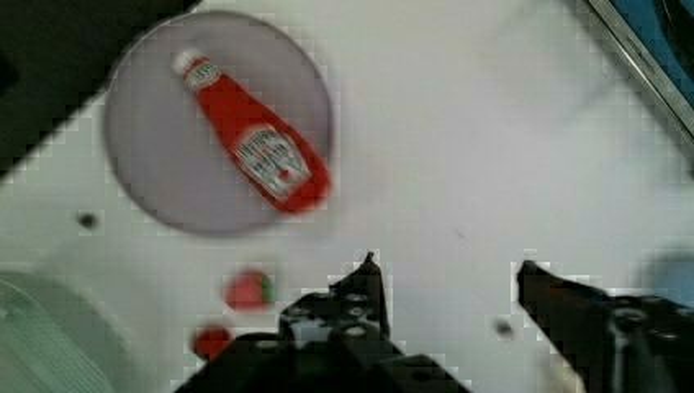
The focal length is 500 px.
Input: In this photo, with respect to the ketchup, does the green basket at (45, 344) appear left or right?
Output: left
Input: Judging by the image, which way, down or up, should the green basket at (45, 344) go to reach the ketchup?
Output: up
Input: State whether the green basket at (45, 344) lies to the right or left of the plate at (153, 138) as seen in the image.
Output: left
Input: Toward the plate at (153, 138), does the green basket at (45, 344) need to move up or down in the image?
Output: up
Input: For grasp planning: is the width of the ketchup less than 5 inches?
Output: yes
